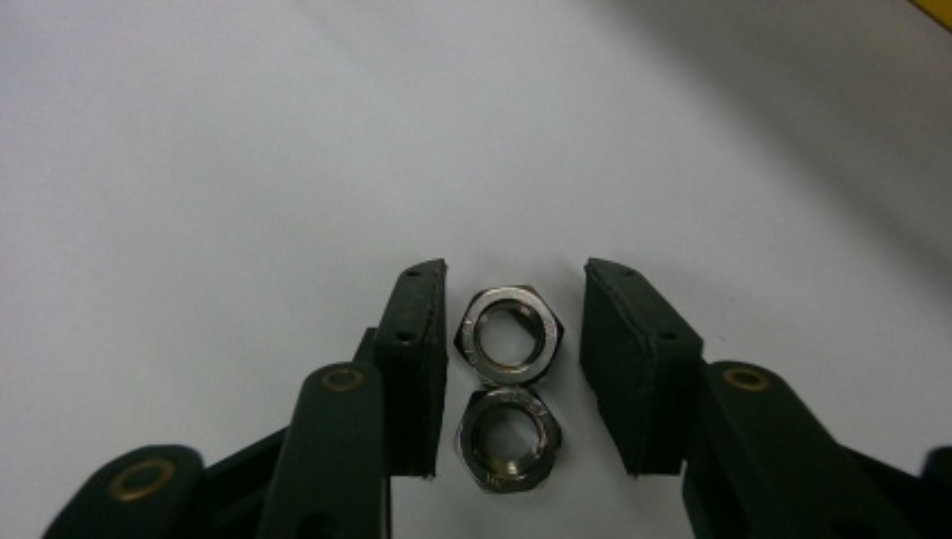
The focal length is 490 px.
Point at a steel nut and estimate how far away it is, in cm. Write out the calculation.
Pixel: (517, 299)
Endpoints: (476, 295), (542, 375)
Size in the image = √((542 - 476)² + (375 - 295)²) = 104 px
Real size ≈ 2.1 cm
Distance from the camera = focal length · real size / size in the image = 490 · 2.1 / 104 = 9.9 cm
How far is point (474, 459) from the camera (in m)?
0.092
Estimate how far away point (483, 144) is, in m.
0.122
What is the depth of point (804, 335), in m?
0.110
